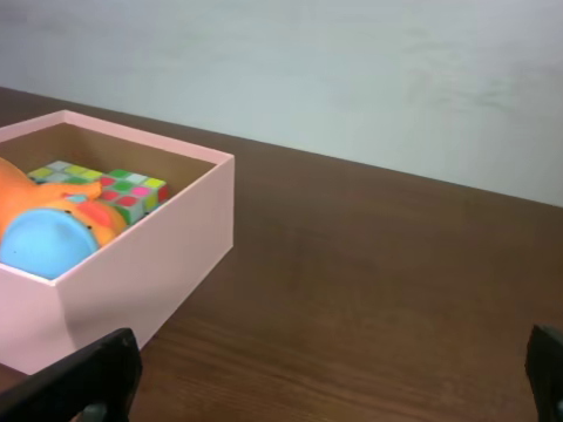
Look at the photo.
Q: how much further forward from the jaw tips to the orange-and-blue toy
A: 112 millimetres
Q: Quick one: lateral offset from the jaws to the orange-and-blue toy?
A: Left: 154 millimetres
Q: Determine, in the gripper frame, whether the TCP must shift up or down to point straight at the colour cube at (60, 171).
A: Down
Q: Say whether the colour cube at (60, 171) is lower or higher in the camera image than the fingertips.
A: Higher
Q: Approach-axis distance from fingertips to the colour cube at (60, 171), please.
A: 269 millimetres
